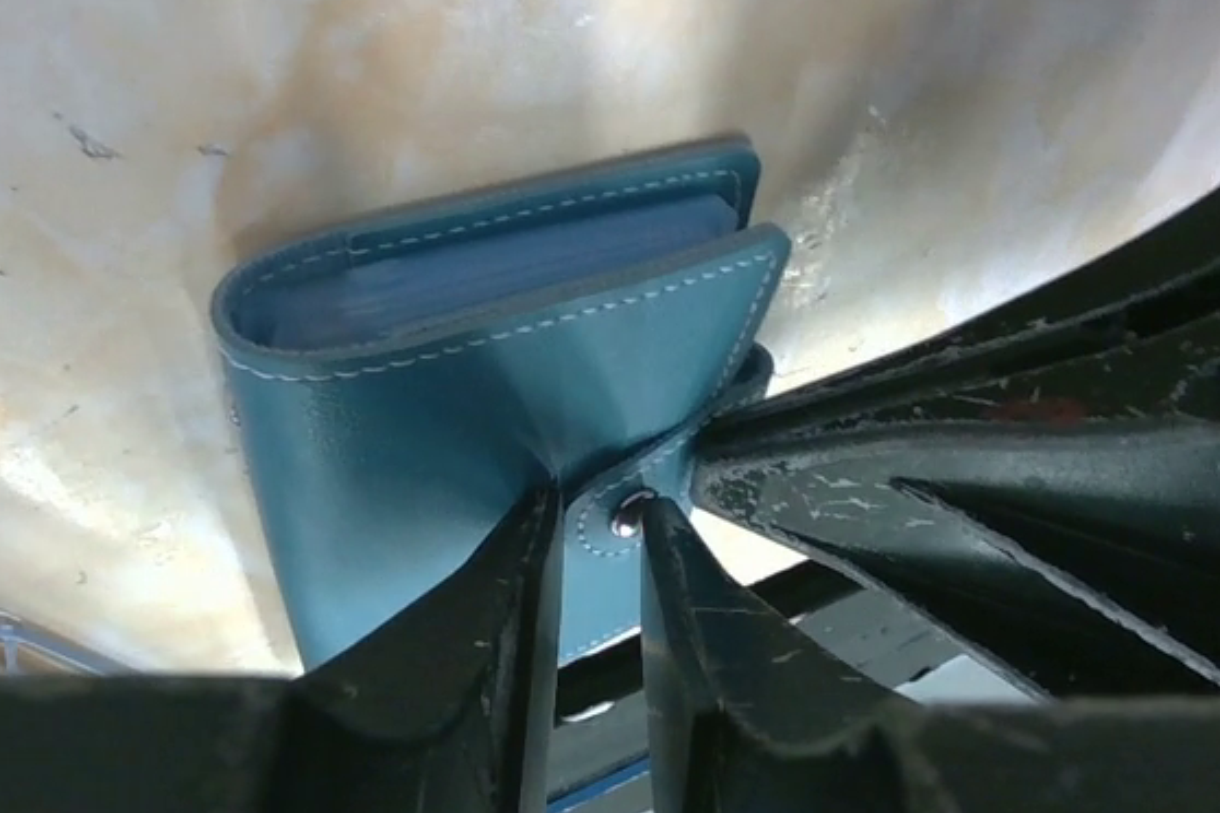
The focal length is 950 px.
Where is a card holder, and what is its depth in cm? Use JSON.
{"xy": [484, 344], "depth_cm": 11.7}
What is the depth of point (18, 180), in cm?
9.3
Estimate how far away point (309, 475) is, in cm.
12.3
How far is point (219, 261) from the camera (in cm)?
11.0
